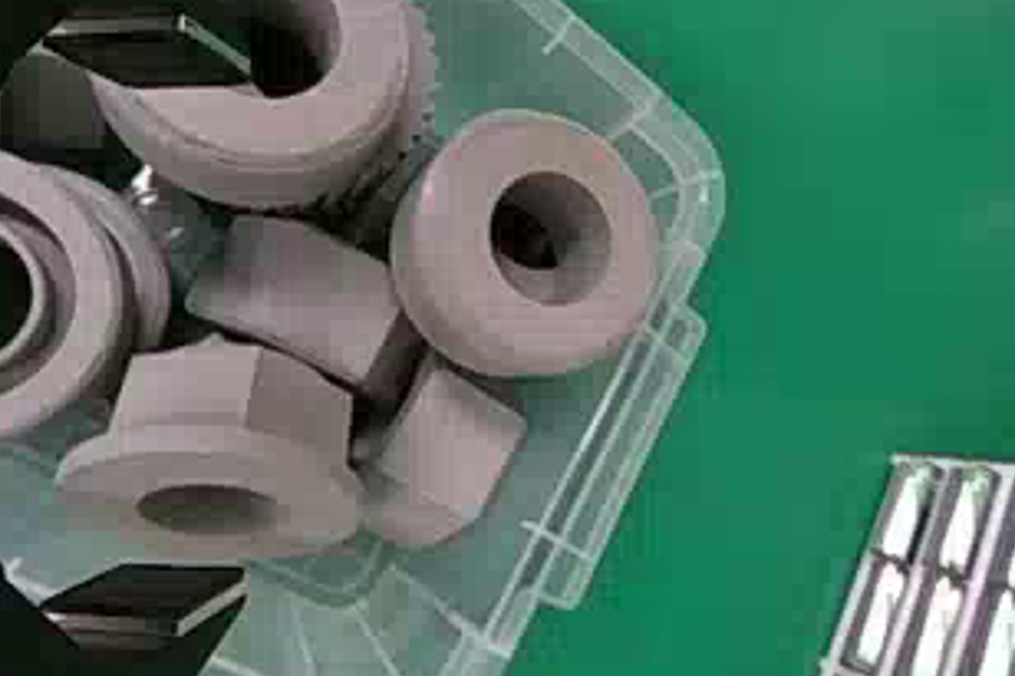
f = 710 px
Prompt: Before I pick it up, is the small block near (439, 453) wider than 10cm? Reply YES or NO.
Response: NO

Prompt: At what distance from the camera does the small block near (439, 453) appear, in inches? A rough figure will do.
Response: 12in.

